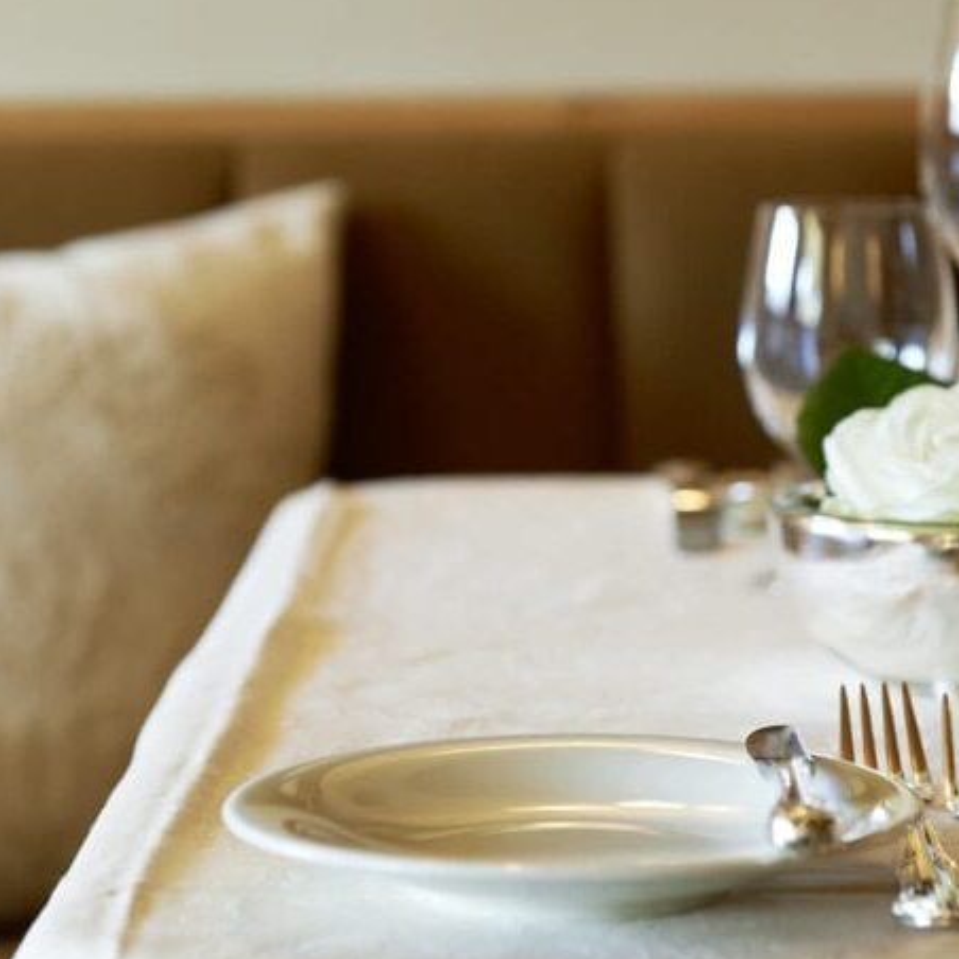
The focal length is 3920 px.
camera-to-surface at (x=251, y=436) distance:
202 centimetres
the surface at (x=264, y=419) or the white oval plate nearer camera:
The white oval plate
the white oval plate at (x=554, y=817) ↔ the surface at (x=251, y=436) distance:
102 centimetres
